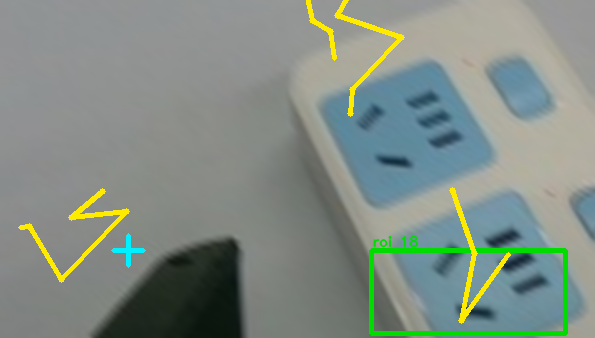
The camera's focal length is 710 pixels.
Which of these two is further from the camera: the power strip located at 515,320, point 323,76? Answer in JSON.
{"value": "point 323,76"}
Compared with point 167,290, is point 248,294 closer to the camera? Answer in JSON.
{"value": false}
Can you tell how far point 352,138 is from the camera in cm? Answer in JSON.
{"value_cm": 17.6}
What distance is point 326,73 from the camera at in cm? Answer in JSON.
{"value_cm": 18.7}
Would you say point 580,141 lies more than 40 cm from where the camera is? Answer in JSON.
{"value": false}
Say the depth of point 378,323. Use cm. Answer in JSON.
{"value_cm": 18.2}
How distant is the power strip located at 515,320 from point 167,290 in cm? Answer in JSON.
{"value_cm": 9.1}
